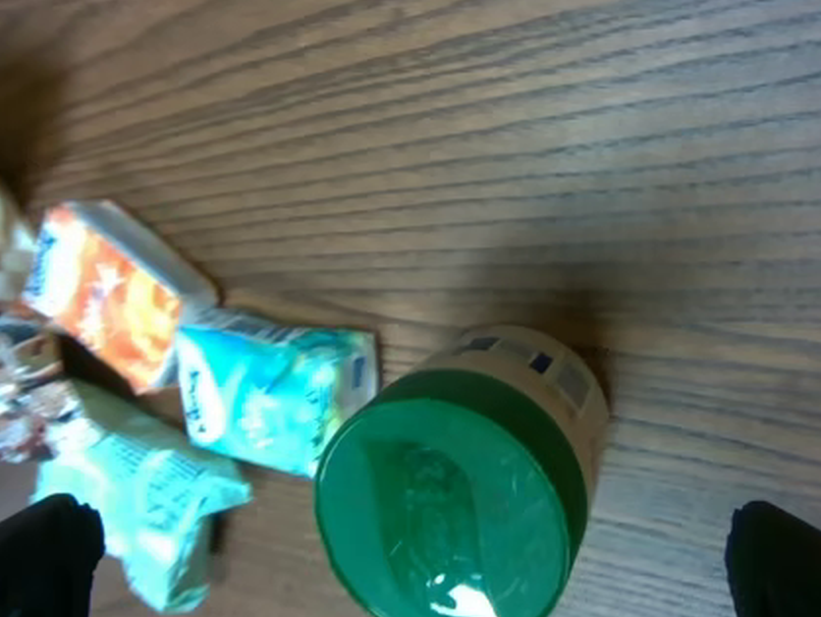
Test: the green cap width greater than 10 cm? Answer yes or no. no
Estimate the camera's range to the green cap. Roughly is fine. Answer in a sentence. Looking through the camera, the green cap is about 15 cm away.
